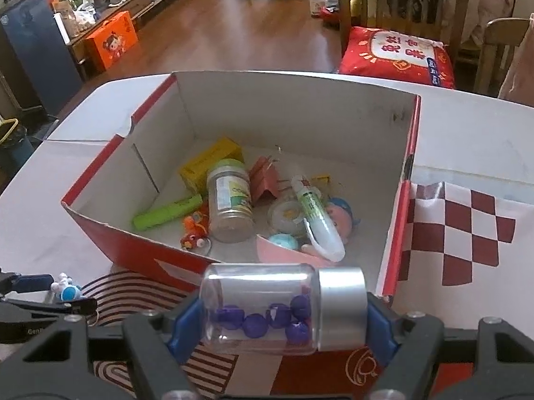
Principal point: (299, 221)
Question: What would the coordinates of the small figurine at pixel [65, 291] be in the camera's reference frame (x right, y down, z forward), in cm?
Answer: [-23.3, 7.9, 31.3]

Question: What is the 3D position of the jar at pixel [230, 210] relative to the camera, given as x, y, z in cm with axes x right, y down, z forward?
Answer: [-5.1, -0.6, 32.5]

